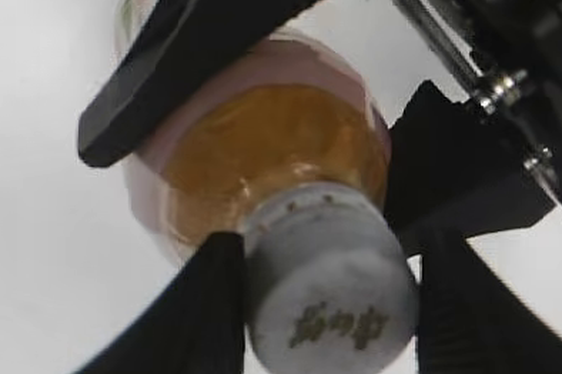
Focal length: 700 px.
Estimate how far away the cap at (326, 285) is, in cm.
11.0
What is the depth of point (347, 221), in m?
0.114
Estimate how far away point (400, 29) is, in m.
0.344
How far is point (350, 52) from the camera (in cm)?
33.9
